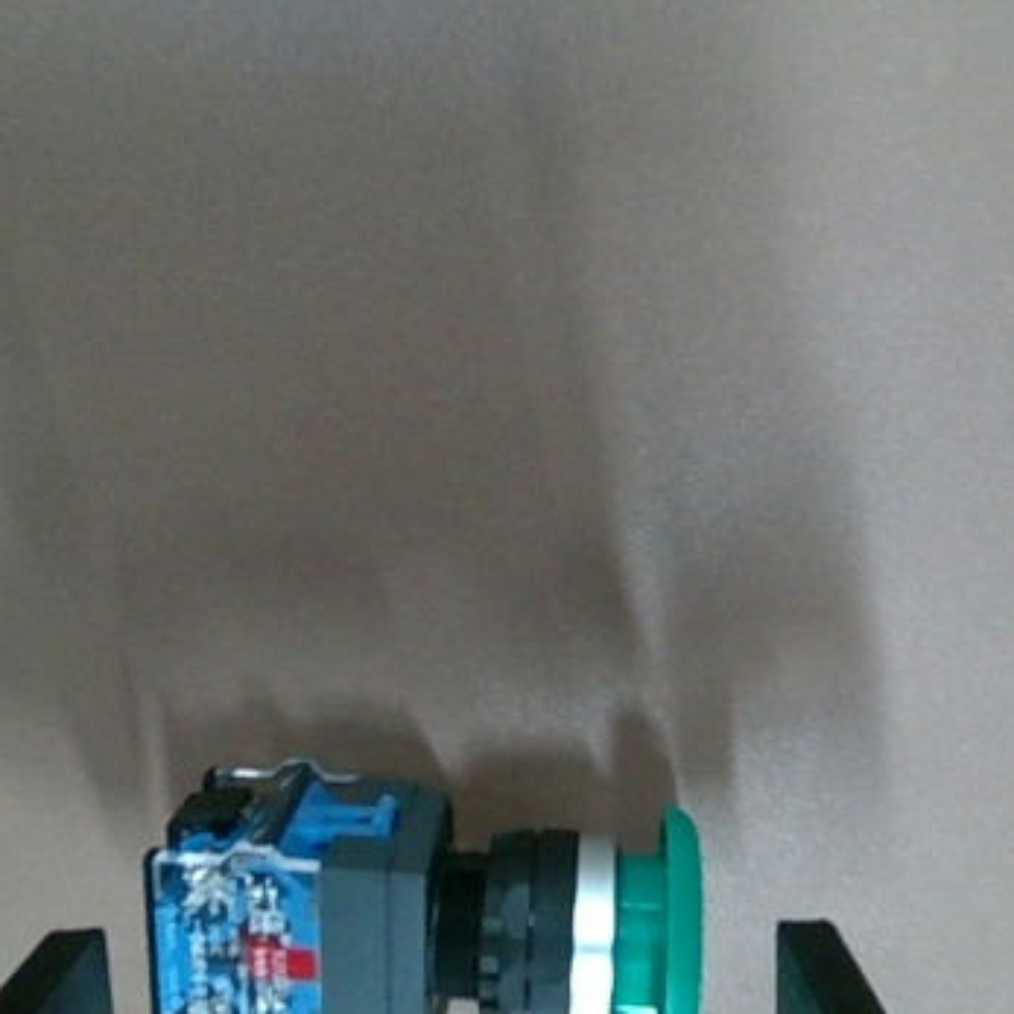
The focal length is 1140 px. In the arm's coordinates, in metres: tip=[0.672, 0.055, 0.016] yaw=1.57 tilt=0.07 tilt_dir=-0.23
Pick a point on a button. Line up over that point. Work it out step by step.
Button: at (360, 957)
Where the gripper would land: (443, 945)
Offset right in the image ≈ -0.011 m
Offset up in the image ≈ 0.003 m
Image right, in the arm's axes = (cos(yaw), sin(yaw)) = (cos(1.57), sin(1.57)) = (0.001, 1.000)
Image up, in the arm's axes = (-sin(yaw), cos(yaw)) = (-1.000, 0.001)
Move = offset right × image right + offset up × image up = -0.011 × (0.001, 1.000) + 0.003 × (-1.000, 0.001) = (-0.003, -0.011) m
Goal = tip + move = (0.672, 0.055) + (-0.003, -0.011) = (0.669, 0.044) m
Length of the move = √((-0.003)² + (-0.011)²) = 0.011 m
Lined up to begin with (within 0.02 m)? 0.011 < 0.02, so yes
